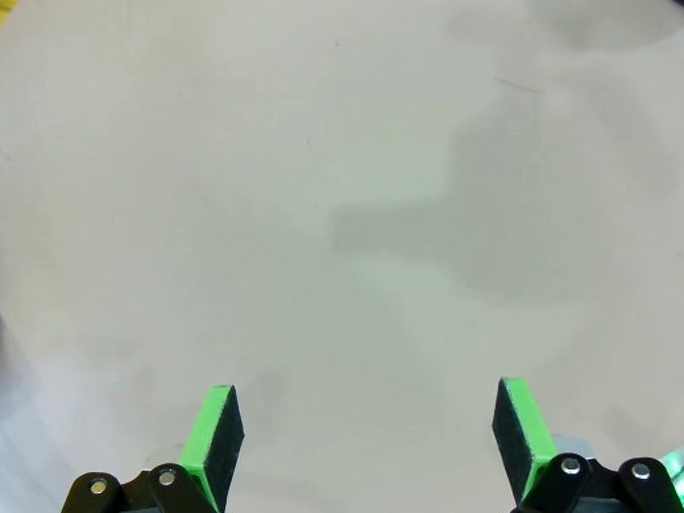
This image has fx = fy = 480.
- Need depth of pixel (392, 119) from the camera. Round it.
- Pixel (392, 119) sits about 27 cm away.
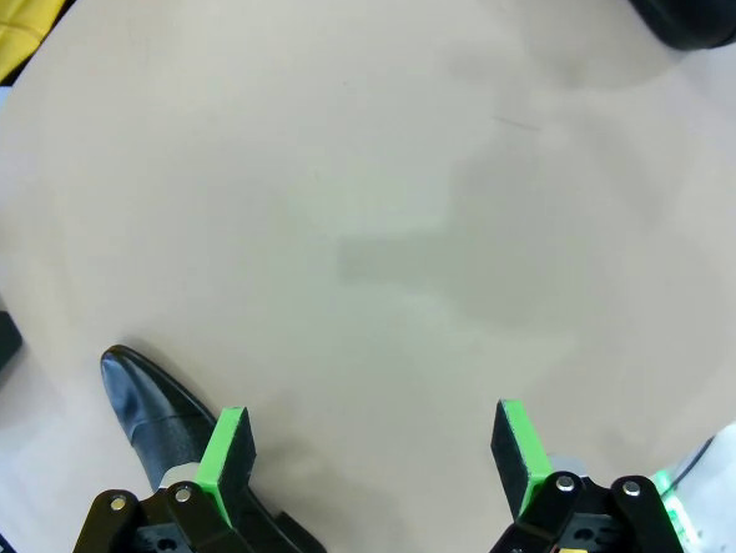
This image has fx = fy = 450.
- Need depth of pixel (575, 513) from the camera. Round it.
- Pixel (575, 513) sits about 8 cm away.
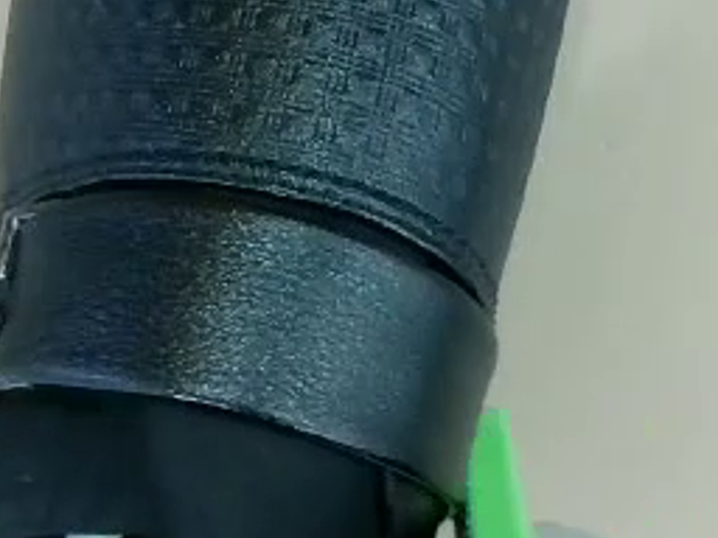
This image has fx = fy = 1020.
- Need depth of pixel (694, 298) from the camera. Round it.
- Pixel (694, 298) sits about 20 cm away.
